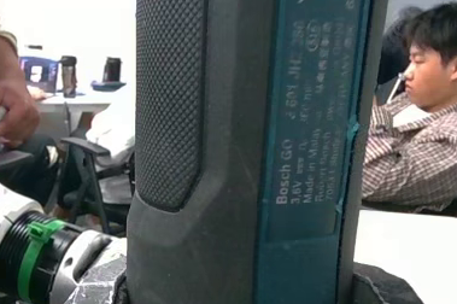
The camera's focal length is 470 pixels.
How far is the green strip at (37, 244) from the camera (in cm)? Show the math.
Actual size ~ 4.2 cm
Edge pixels: (18, 287), (48, 222)
Apparent size = sqrt((48 - 18)**2 + (287 - 222)**2) = 72 px
Depth = focal length * actual size / apparent size = 470 * 4.2 / 72 = 27.4 cm
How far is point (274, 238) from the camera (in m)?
0.07
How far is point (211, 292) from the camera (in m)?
0.07
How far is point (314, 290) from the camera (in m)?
0.07
